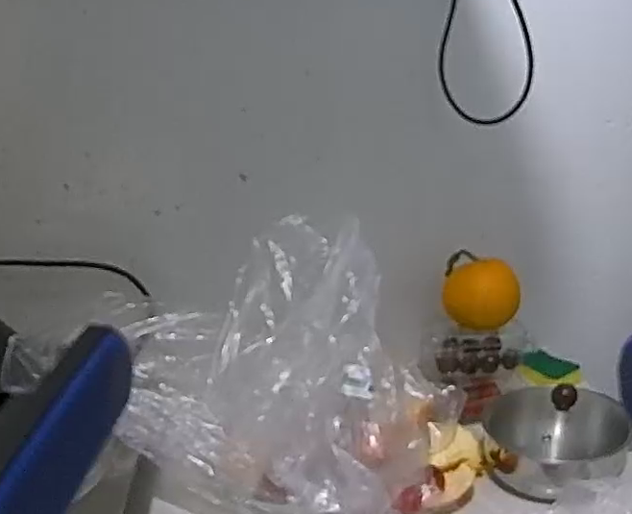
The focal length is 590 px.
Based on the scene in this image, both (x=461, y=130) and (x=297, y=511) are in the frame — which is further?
(x=461, y=130)

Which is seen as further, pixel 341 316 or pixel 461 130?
pixel 461 130

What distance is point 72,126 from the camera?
675 millimetres

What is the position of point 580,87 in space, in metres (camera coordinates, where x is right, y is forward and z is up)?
(0.386, 0.771, 0.240)

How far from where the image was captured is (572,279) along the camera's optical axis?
841mm

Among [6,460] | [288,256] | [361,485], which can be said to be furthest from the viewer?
[288,256]

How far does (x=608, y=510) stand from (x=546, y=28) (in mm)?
638

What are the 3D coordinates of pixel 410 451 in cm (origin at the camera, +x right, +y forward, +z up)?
(8.5, 52.8, -18.4)

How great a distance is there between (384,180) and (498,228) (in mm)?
184

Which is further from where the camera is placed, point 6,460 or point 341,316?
point 341,316

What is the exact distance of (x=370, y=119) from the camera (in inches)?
28.88

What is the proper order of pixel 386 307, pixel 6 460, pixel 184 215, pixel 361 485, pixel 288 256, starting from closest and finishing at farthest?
pixel 6 460 < pixel 361 485 < pixel 288 256 < pixel 184 215 < pixel 386 307

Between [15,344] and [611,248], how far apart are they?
82.1cm

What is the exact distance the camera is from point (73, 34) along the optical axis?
0.648 metres

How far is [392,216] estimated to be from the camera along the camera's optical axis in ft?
2.520

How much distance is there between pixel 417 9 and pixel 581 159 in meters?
0.332

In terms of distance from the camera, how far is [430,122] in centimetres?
74.7

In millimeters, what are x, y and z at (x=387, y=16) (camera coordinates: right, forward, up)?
(89, 705, 306)

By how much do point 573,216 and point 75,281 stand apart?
0.705 metres

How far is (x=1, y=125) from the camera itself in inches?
25.91

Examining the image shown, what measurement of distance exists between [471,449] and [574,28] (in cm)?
59.6

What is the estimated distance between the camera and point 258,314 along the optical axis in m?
0.492

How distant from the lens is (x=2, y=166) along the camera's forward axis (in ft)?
2.200
